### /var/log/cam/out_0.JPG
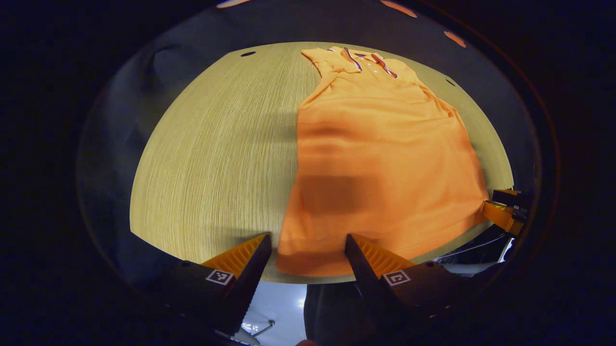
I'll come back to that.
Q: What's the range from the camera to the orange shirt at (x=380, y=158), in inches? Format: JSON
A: {"estimate_in": 7}
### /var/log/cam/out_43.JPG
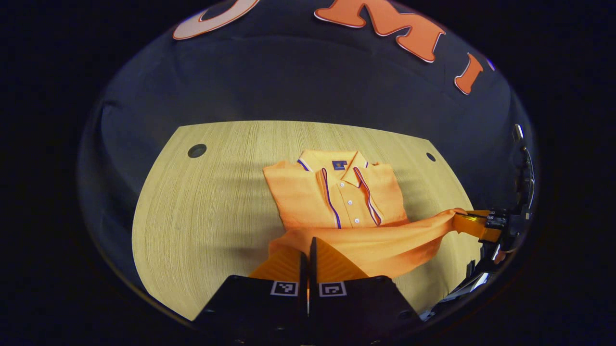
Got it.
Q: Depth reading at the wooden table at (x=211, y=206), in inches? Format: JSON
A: {"estimate_in": 10}
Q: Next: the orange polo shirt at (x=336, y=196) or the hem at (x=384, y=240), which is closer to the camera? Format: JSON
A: {"estimate": "hem"}
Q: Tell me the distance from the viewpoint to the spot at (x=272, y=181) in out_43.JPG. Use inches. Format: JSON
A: {"estimate_in": 12}
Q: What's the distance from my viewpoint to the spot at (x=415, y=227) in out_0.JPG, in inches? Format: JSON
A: {"estimate_in": 6}
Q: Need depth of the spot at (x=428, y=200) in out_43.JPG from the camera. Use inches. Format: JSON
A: {"estimate_in": 14}
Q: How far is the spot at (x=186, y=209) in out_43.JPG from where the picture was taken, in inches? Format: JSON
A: {"estimate_in": 9}
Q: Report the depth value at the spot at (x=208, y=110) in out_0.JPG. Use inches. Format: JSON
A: {"estimate_in": 9}
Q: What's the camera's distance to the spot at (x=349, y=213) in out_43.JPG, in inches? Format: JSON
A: {"estimate_in": 11}
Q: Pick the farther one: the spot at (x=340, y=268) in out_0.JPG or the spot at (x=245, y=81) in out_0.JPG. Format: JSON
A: {"estimate": "spot at (x=245, y=81) in out_0.JPG"}
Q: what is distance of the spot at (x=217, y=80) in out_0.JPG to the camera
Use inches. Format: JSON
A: {"estimate_in": 11}
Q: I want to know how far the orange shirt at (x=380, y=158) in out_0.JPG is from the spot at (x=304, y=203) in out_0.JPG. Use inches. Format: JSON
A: {"estimate_in": 4}
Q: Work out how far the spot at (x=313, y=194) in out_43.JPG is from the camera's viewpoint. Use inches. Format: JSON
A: {"estimate_in": 12}
